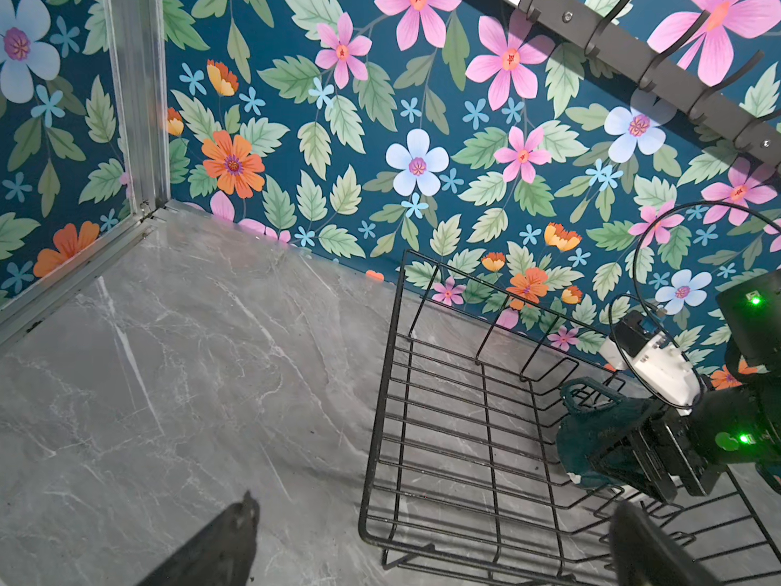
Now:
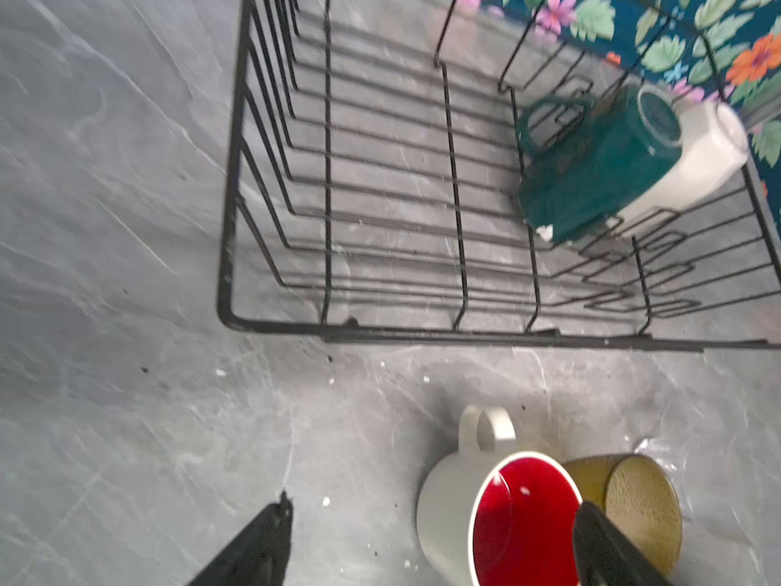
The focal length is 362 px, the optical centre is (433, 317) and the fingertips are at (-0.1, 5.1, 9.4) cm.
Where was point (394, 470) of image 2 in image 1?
out of view
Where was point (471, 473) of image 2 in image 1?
out of view
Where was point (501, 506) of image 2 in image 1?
out of view
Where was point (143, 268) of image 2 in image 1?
[272, 494]
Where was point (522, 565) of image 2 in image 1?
out of view
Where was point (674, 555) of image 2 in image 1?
out of view
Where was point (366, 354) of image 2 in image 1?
out of view
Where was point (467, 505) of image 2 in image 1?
out of view
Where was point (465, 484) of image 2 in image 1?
out of view
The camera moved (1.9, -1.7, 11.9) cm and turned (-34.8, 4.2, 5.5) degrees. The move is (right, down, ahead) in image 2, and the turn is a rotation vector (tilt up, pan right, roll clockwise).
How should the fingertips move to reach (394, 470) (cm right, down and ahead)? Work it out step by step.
Same point in image 1: out of view, so can't triangulate
Depth by eye ≈ 26.2 cm
Right of the camera ≈ -2.9 cm
Down from the camera ≈ 10.3 cm
Offset = (right, down, depth) − fingertips = (-2.9, 10.3, 26.2) − (-0.1, 5.1, 9.4) = (-2.8, 5.2, 16.8) cm
Between the fingers? no
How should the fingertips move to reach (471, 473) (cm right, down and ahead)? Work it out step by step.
Same point in image 1: out of view, so can't triangulate
Depth by eye ≈ 22.1 cm
Right of the camera ≈ 2.3 cm
Down from the camera ≈ 8.9 cm
Offset = (right, down, depth) − fingertips = (2.3, 8.9, 22.1) − (-0.1, 5.1, 9.4) = (2.4, 3.8, 12.7) cm
Between the fingers? no
